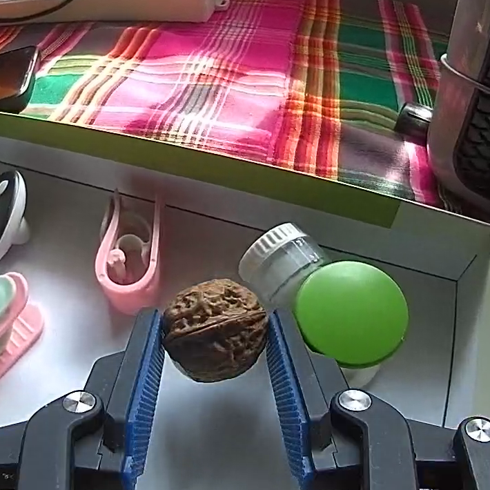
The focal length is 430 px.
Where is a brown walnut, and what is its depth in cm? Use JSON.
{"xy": [214, 328], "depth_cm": 10.6}
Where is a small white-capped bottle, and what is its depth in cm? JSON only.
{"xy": [277, 259], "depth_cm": 12.9}
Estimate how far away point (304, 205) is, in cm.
14.8
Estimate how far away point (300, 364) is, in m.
0.091
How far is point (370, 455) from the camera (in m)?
0.062
